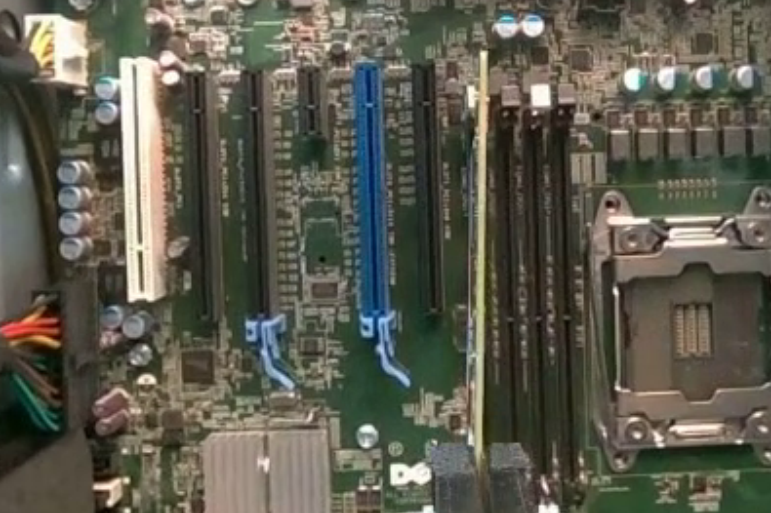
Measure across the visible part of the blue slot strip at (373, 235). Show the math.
True size ~ 10.8 cm
Edges: (358, 65), (386, 372)
Size in pixels = sqrt((386 - 358)**2 + (372 - 65)**2) = 308 px
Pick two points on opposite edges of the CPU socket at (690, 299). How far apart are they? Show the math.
True size ~ 8.3 cm
Edges: (687, 218), (696, 446)
Size in pixels = sqrt((696 - 687)**2 + (446 - 218)**2) = 228 px
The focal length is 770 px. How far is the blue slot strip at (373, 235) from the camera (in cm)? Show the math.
Distance from the camera = focal length * true size / size in pixels = 770 * 10.8 / 308 = 27.0 cm
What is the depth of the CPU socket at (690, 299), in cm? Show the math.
Distance from the camera = focal length * true size / size in pixels = 770 * 8.3 / 228 = 28.0 cm
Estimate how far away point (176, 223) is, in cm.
28.1
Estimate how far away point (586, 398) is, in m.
0.281
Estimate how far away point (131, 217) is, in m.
0.269
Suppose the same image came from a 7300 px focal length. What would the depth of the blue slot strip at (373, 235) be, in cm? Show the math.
Distance from the camera = focal length * true size / size in pixels = 7300 * 10.8 / 308 = 256.0 cm
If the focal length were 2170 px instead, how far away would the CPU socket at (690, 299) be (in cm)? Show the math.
Distance from the camera = focal length * true size / size in pixels = 2170 * 8.3 / 228 = 79.0 cm
